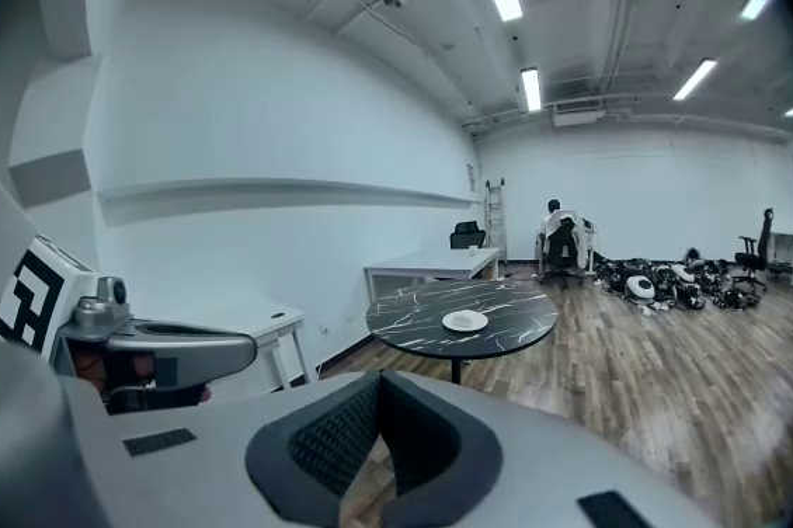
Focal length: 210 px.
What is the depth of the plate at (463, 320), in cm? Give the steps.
True size ≈ 15.5 cm
Edge pixels: (442, 321), (487, 321)
Size in the image = 487 - 442 = 45 px
Depth = focal length * true size / size in the image = 210 * 15.5 / 45 = 72.3 cm
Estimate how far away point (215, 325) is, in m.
0.809
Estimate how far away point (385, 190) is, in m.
2.062
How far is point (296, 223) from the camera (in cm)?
142.3
